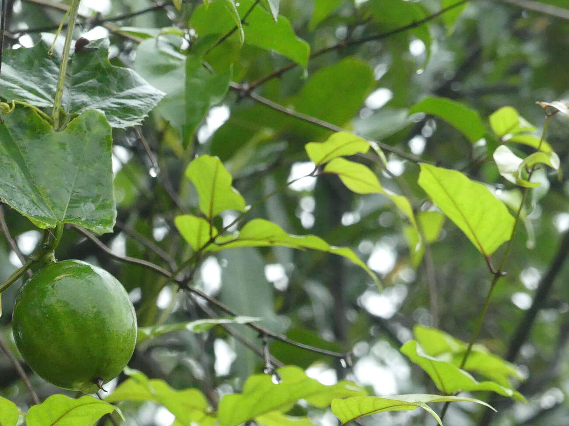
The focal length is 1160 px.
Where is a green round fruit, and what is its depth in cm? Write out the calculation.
Position in the image: (74, 324)
Endpoints: (45, 267), (102, 381)
Size in pixels = √((102 - 45)² + (381 - 267)²) = 127 px
Real size ≈ 4.9 cm
Distance = focal length × real size / size in pixels = 1160 × 4.9 / 127 = 44.8 cm
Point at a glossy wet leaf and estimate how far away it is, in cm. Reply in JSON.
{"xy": [78, 82], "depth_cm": 48.7}
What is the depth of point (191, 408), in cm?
64.7
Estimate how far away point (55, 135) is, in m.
0.448
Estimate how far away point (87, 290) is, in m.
0.449
